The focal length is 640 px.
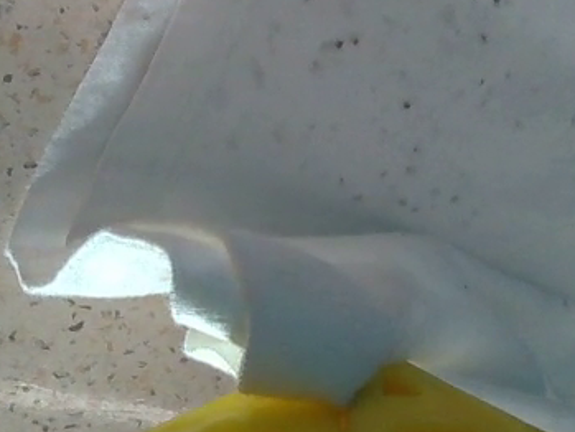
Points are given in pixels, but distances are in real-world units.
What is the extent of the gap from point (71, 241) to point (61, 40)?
0.06 meters

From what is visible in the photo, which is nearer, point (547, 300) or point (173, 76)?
point (173, 76)

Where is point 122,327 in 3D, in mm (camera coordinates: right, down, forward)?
(-50, 34, 204)

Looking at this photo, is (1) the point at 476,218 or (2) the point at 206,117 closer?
(2) the point at 206,117

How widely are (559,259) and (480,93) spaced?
99mm

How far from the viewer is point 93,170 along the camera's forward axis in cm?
18.3

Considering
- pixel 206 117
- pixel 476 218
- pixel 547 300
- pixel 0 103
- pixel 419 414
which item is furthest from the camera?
pixel 547 300

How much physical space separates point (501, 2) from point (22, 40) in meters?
0.16

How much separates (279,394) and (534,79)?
0.20m

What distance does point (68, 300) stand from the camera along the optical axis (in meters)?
0.19

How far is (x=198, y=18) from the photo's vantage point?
179 mm

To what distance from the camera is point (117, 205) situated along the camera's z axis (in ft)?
0.62

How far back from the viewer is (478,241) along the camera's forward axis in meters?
0.26

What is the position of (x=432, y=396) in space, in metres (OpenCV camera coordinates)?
(0.017, 0.022, 0.078)

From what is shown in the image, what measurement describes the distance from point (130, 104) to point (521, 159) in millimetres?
157

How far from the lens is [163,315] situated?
20.8cm

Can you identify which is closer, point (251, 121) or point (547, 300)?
point (251, 121)

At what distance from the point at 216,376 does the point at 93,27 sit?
0.12 m

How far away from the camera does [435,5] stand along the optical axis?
8.28 inches

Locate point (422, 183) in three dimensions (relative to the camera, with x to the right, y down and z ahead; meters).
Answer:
(0.050, -0.012, 0.235)

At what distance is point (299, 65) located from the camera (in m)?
0.20

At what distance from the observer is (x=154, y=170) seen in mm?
190

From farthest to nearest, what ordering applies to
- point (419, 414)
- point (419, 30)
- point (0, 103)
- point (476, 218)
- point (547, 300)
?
point (547, 300) → point (476, 218) → point (419, 30) → point (0, 103) → point (419, 414)
